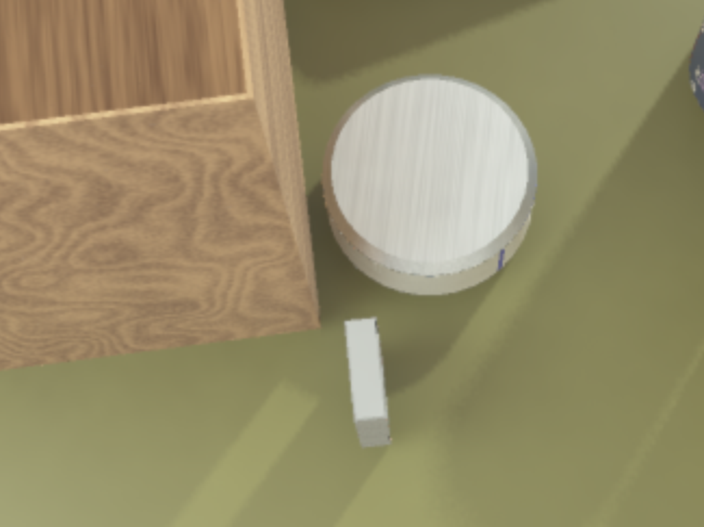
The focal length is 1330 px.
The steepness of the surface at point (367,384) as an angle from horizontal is 0 deg.
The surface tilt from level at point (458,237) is 0 deg.
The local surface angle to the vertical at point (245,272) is 0 deg.
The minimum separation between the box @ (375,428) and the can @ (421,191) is 2.6 centimeters.
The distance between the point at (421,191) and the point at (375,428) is 9.5 centimeters.
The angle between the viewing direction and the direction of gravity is 19 deg.
